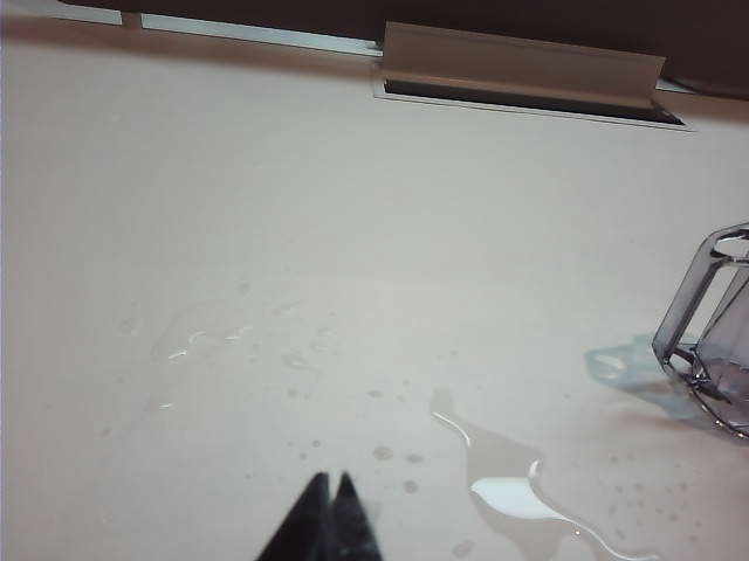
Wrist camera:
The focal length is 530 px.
The distance from the fingertips to the puddle at [509, 475] is 0.16m.
Measured sideways from the fingers, the position of the mug at [715, 326] is 0.18m to the right.
